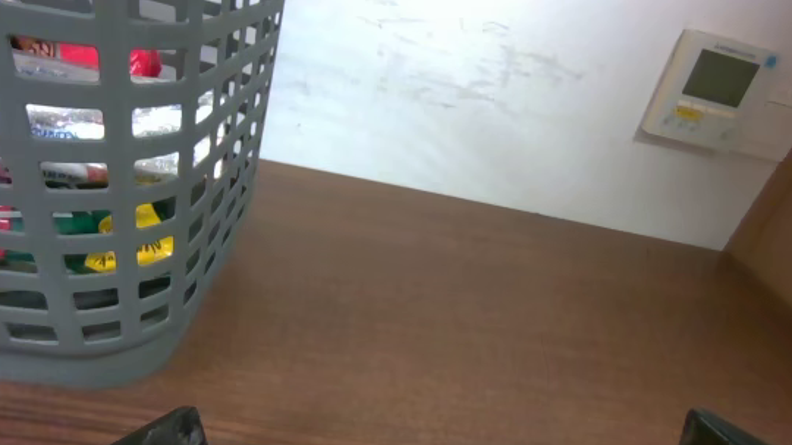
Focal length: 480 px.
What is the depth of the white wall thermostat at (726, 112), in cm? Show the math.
True span ~ 12.9 cm
Opposite edges: (716, 151), (744, 44)
Span in pixels = sqrt((744 - 716)**2 + (151 - 44)**2) = 111 px
Distance = focal length * true span / span in pixels = 480 * 12.9 / 111 = 55.8 cm
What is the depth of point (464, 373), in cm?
35.9
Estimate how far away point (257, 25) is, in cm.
28.0
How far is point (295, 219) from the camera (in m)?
0.486
